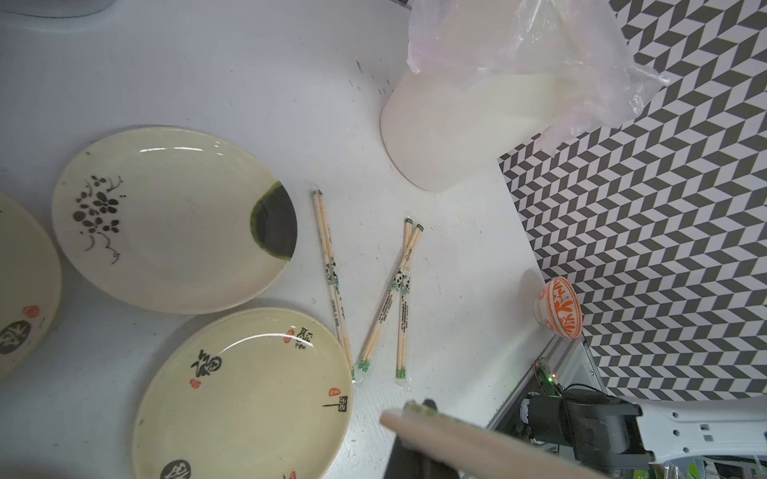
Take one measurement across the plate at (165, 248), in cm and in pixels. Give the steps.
Actual span ≈ 15.6 cm
Edge pixels: (154, 311), (193, 130)
Span in the image = √((193 - 154)² + (311 - 130)²) = 185 px
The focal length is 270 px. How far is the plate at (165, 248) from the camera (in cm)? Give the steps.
Distance from the camera = focal length · actual span / span in the image = 270 · 15.6 / 185 = 22.8 cm
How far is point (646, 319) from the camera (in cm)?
53.1
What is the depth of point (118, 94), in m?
0.234
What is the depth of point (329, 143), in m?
0.356
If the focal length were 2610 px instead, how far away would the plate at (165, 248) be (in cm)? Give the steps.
Distance from the camera = focal length · actual span / span in the image = 2610 · 15.6 / 185 = 220.1 cm
